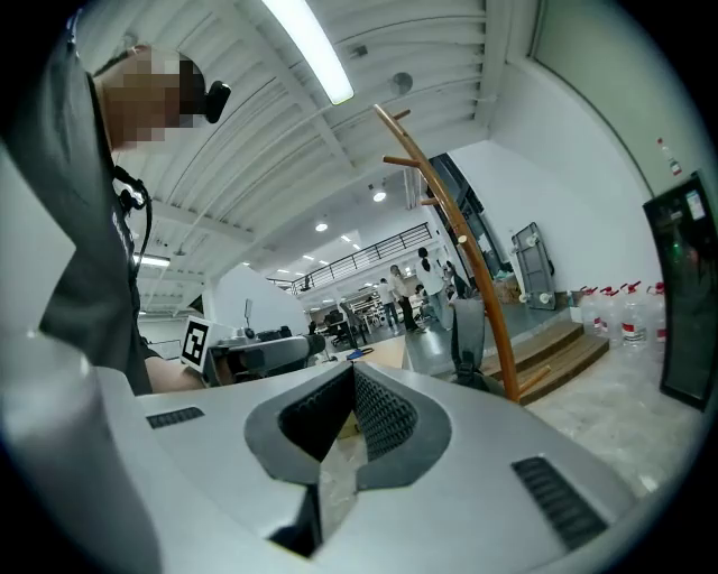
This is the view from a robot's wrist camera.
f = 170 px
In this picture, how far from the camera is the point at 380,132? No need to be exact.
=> 1.5 m
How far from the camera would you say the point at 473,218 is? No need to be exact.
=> 3.6 m
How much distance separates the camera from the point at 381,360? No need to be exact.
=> 1.2 m
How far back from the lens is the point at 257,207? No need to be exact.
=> 2.1 m
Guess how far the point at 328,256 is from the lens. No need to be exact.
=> 5.7 m
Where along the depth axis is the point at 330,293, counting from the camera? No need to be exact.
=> 6.0 m
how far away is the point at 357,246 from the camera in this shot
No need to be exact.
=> 5.6 m
